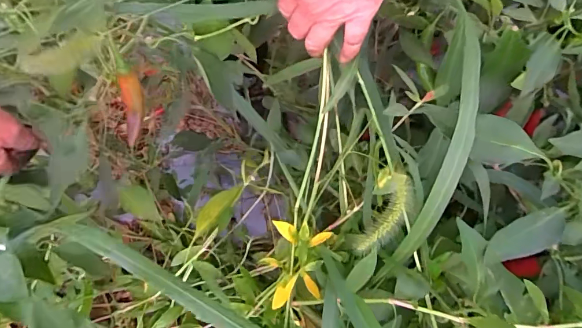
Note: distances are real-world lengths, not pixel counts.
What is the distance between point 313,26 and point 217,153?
1.602 ft

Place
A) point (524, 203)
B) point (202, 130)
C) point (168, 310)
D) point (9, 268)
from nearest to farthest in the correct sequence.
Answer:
point (9, 268)
point (524, 203)
point (168, 310)
point (202, 130)

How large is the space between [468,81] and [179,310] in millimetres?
468

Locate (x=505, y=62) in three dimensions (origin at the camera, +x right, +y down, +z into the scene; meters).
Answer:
(0.205, -0.097, 0.378)

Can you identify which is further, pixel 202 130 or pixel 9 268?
pixel 202 130

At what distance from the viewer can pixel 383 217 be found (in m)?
0.32

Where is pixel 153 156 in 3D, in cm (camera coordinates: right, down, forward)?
(-20.6, -1.1, 58.9)

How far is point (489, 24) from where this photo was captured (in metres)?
0.39

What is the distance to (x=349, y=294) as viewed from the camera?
0.34 metres

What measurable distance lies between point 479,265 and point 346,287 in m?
0.11

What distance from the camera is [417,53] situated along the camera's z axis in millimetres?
438

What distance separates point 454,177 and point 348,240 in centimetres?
14.4

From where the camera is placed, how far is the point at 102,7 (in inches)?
13.69

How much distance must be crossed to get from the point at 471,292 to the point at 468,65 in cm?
18.2

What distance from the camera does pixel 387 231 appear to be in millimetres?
321

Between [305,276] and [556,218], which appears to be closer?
[556,218]

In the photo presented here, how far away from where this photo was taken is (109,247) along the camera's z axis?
0.22 meters

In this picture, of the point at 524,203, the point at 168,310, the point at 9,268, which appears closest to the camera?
the point at 9,268

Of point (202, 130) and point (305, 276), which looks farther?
point (202, 130)

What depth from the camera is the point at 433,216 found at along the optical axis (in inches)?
12.52

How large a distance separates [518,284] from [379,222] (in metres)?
0.12

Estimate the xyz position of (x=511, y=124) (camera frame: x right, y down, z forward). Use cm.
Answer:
(16.8, -3.0, 30.1)

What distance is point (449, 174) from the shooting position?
304mm
